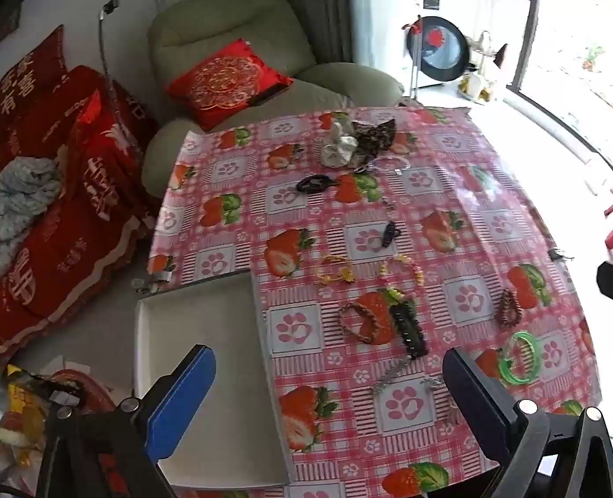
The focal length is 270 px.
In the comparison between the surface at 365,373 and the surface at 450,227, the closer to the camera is the surface at 365,373.
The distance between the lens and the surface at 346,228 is 43.1 centimeters.
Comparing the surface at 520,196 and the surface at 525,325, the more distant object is the surface at 520,196.
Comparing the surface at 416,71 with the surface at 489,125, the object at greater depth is the surface at 489,125.
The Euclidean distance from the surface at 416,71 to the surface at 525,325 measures 138.3 centimeters.
